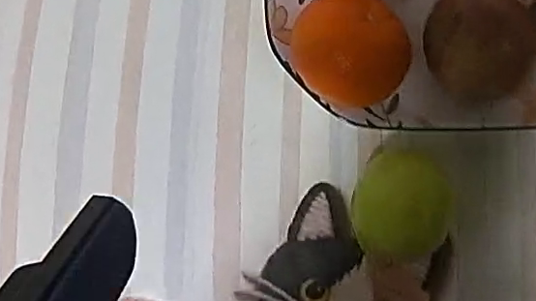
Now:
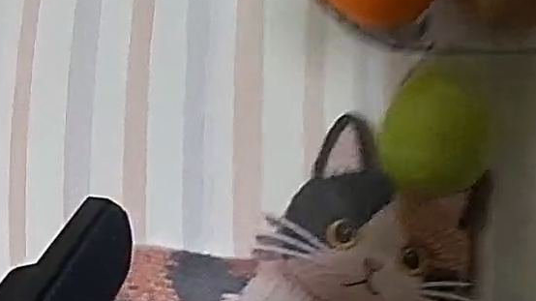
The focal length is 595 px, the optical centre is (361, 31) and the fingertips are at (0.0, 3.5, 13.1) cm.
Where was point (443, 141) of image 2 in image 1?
[409, 210]
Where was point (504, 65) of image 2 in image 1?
[467, 141]
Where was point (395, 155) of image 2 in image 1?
[364, 222]
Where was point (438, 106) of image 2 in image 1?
[405, 179]
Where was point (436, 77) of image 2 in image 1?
[403, 153]
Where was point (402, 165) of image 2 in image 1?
[370, 231]
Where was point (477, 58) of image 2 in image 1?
[442, 135]
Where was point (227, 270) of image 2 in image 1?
out of view
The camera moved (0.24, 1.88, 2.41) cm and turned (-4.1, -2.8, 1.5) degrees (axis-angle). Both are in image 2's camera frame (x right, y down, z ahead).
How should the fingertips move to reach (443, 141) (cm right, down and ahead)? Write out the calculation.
Match in image 1: (409, 210)
Lens distortion: too large to triangulate
Depth by eye ~ 25.9 cm
Right of the camera = (x - centre x) * depth / focal length = (443 - 361) * 25.9 / 595 = 3.6 cm
Down from the camera = (y - centre y) * depth / focal length = (141 - 31) * 25.9 / 595 = 4.8 cm
From the fingertips = (right, down, depth) - fingertips = (3.6, 4.8, 25.9) - (0.0, 3.5, 13.1) = (3.6, 1.3, 12.8) cm
Between the fingers? no
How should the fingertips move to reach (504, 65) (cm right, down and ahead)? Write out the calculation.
Match in image 1: (467, 141)
Lens distortion: too large to triangulate
Depth by eye ~ 32.0 cm
Right of the camera = (x - centre x) * depth / focal length = (504 - 361) * 32.0 / 595 = 7.7 cm
Down from the camera = (y - centre y) * depth / focal length = (65 - 31) * 32.0 / 595 = 1.8 cm
From the fingertips = (right, down, depth) - fingertips = (7.7, 1.8, 32.0) - (0.0, 3.5, 13.1) = (7.7, -1.7, 18.9) cm
Between the fingers? no
